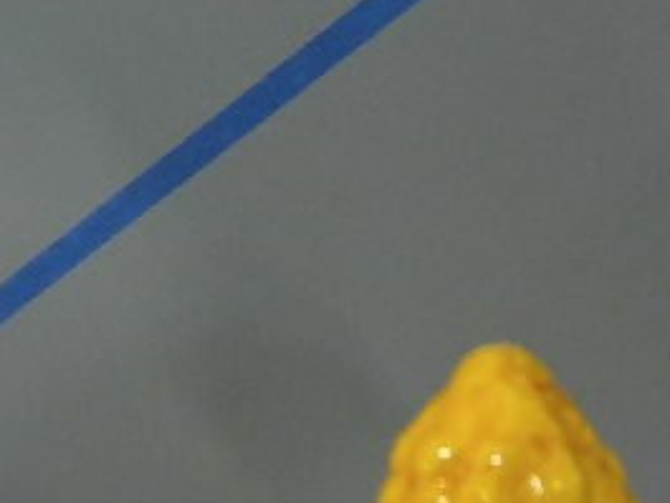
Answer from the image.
### Compare the spot at 380,208 with the spot at 8,385: which one is closer to the camera?
The spot at 380,208

### What's the 3D distance the spot at 380,208 to the spot at 46,213 (cm)?
Roughly 10.7 cm

### If you stretched a string from the spot at 208,160 straight to the spot at 393,484, how long would it be (cm)?
Roughly 19.7 cm

### How far away does the spot at 393,484 sit from the point where this was shot (cm)?
Roughly 16.5 cm

### How far is the spot at 147,395 from where the picture was taken (cm)?
Roughly 37.3 cm

